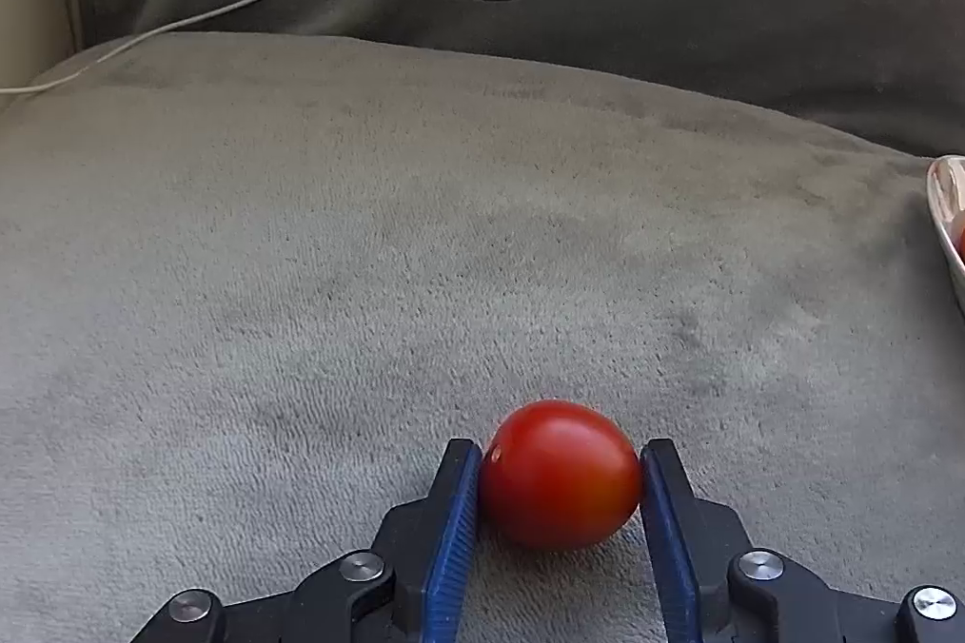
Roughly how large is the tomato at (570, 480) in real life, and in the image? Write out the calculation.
Physical size ≈ 3.1 cm
Edge pixels: (486, 453), (637, 503)
Apparent size = sqrt((637 - 486)^2 + (503 - 453)^2) = 159 px
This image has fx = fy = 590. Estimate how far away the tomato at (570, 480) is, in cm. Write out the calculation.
Distance = focal length * physical size / apparent size = 590 * 3.1 / 159 = 11.5 cm
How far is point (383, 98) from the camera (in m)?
0.207
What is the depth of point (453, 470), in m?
0.107
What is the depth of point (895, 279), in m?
0.210
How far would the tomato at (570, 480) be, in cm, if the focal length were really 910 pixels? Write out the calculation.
Distance = focal length * physical size / apparent size = 910 * 3.1 / 159 = 17.7 cm
